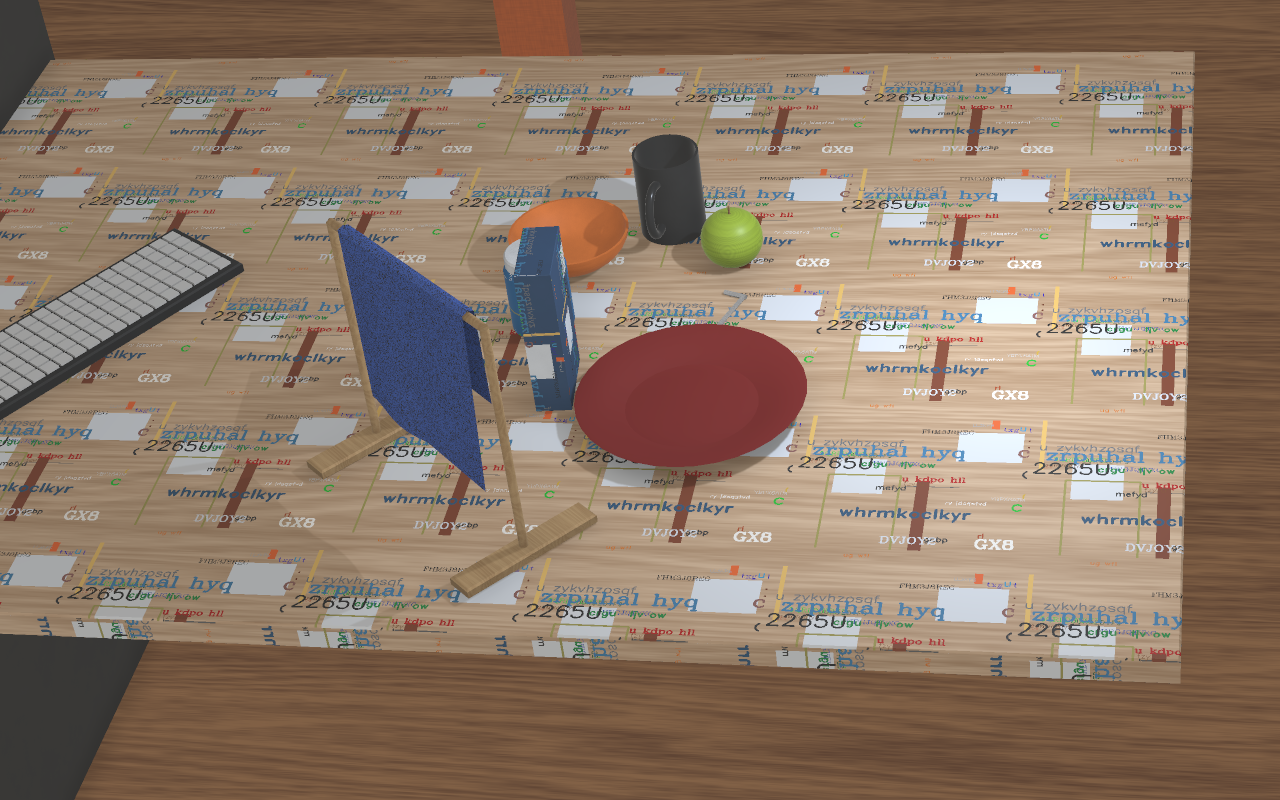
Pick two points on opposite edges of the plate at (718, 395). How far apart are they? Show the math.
Physical size ~ 24.3 cm
Edge pixels: (575, 395), (805, 395)
Size in pixels = 805 - 575 = 230 px
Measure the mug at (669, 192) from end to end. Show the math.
Physical size ~ 12.6 cm
Edge pixels: (663, 135), (675, 244)
Size in pixels = sqrt((675 - 663)**2 + (244 - 135)**2) = 110 px
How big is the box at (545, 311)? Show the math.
Physical size ~ 19.6 cm
Edge pixels: (532, 227), (561, 409)
Size in pixels = sqrt((561 - 532)**2 + (409 - 227)**2) = 184 px
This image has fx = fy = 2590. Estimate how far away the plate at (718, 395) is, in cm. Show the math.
Distance = focal length * physical size / size in pixels = 2590 * 24.3 / 230 = 273.6 cm
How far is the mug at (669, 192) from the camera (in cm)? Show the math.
Distance = focal length * physical size / size in pixels = 2590 * 12.6 / 110 = 296.7 cm
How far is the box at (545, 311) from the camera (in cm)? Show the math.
Distance = focal length * physical size / size in pixels = 2590 * 19.6 / 184 = 275.9 cm
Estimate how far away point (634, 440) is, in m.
2.68
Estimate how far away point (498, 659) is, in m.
3.75
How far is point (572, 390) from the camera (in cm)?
274.9
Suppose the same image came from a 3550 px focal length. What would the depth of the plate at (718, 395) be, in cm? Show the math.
Distance = focal length * physical size / size in pixels = 3550 * 24.3 / 230 = 375.1 cm
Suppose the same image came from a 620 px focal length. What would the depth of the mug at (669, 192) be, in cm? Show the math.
Distance = focal length * physical size / size in pixels = 620 * 12.6 / 110 = 71.0 cm
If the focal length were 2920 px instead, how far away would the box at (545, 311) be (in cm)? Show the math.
Distance = focal length * physical size / size in pixels = 2920 * 19.6 / 184 = 311.0 cm
